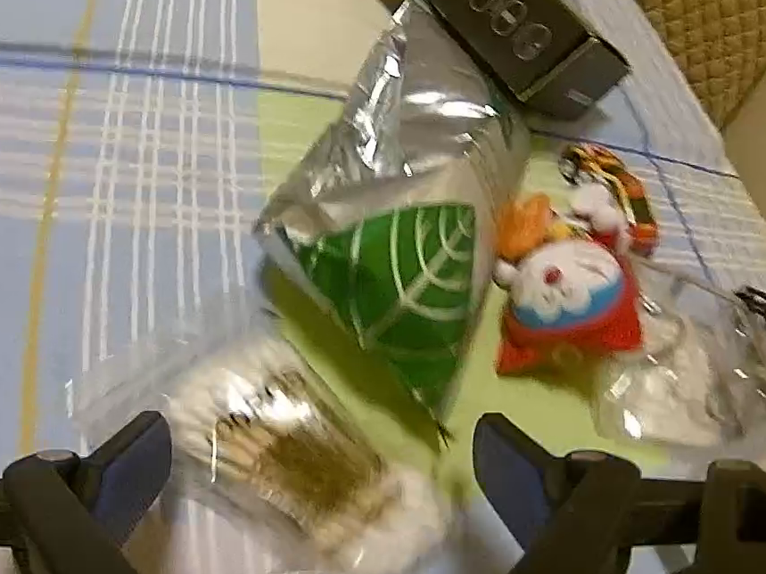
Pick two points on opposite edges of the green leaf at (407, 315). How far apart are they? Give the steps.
True size ≈ 6.4 cm
Edge pixels: (377, 215), (438, 415)
Size in the image = √((438 − 377)² + (415 − 215)²) = 209 px
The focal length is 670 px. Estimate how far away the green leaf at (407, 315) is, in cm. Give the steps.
Depth = focal length × true size ÷ size in the image = 670 × 6.4 ÷ 209 = 20.5 cm
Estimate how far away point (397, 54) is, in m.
0.260
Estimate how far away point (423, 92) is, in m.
0.239
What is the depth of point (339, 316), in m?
0.188
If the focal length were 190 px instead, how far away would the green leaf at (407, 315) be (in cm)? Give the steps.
Depth = focal length × true size ÷ size in the image = 190 × 6.4 ÷ 209 = 5.8 cm
